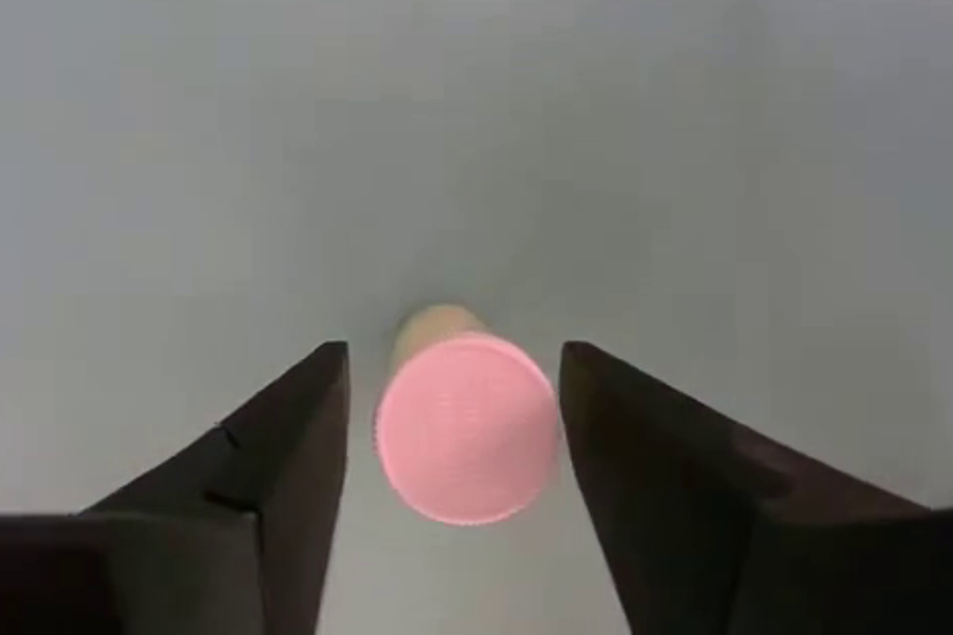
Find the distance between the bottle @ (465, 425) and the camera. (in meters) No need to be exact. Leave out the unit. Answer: 0.09
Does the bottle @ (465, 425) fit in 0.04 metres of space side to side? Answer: yes
